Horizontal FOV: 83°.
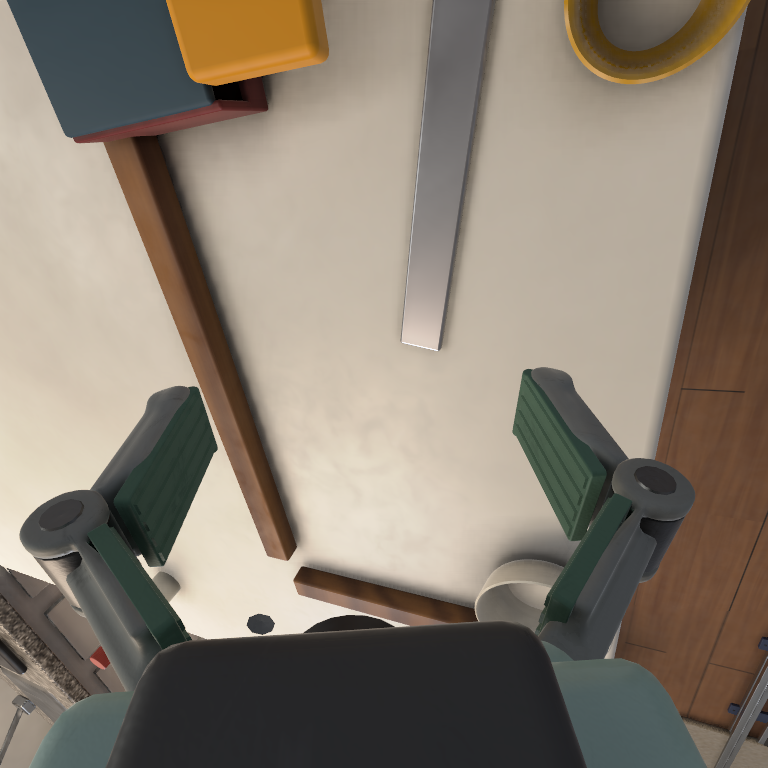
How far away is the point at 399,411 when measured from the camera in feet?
1.145

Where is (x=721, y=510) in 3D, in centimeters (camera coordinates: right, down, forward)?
(103.4, 38.7, 132.1)

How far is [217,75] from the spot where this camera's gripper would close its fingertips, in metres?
0.182

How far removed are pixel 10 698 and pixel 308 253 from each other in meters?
3.822

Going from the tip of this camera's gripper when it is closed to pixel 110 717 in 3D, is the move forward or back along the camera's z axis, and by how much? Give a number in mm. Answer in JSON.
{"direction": "back", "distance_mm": 89}

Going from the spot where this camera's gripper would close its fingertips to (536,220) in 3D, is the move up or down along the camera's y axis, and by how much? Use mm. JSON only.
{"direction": "up", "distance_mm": 100}

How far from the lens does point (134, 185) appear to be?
0.995ft

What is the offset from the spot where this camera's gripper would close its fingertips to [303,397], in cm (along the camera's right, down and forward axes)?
(-6.5, 0.4, 24.3)

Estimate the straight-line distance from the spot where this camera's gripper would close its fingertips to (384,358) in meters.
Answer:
0.194

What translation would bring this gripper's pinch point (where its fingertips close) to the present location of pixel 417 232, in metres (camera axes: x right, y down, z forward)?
(0.027, -0.101, 0.131)

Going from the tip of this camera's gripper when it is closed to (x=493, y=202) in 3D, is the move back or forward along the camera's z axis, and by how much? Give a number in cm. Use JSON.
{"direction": "forward", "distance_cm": 11.2}

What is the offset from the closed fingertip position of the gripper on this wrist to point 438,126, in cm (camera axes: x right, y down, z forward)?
(3.6, -14.8, 9.8)

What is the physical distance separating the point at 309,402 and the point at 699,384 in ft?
3.951

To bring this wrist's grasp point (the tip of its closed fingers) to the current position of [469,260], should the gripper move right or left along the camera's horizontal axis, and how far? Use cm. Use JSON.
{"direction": "right", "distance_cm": 6.0}

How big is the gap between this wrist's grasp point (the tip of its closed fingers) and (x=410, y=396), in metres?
0.203

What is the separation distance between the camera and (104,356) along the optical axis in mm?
451

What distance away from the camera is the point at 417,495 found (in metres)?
0.390

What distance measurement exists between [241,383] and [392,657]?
390 mm

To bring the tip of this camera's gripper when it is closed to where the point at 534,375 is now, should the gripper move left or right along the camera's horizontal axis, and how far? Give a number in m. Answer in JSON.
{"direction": "right", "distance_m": 0.050}

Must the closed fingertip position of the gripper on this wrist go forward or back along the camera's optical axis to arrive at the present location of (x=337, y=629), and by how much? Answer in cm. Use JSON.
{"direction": "back", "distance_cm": 10.0}
